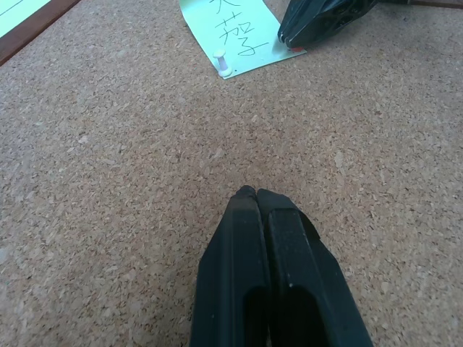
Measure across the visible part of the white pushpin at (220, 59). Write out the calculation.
Actual size ≈ 1.4 cm
Opposite edges: (217, 50), (227, 76)
Apparent size = √((227 − 217)² + (76 − 50)²) = 28 px
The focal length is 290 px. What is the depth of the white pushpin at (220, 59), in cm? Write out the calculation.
Distance = focal length × actual size ÷ apparent size = 290 × 1.4 ÷ 28 = 14.5 cm
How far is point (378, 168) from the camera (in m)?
0.113
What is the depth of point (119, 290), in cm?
9.0
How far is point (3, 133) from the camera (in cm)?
13.1
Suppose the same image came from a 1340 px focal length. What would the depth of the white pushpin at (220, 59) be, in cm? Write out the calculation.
Distance = focal length × actual size ÷ apparent size = 1340 × 1.4 ÷ 28 = 67.0 cm
